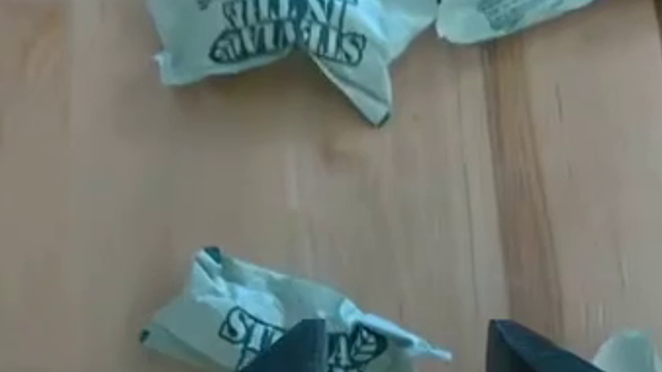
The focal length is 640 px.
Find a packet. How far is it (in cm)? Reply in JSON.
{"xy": [243, 12], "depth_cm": 12.3}
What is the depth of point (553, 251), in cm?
13.3
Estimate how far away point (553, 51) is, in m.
0.143
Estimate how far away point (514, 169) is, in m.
0.136
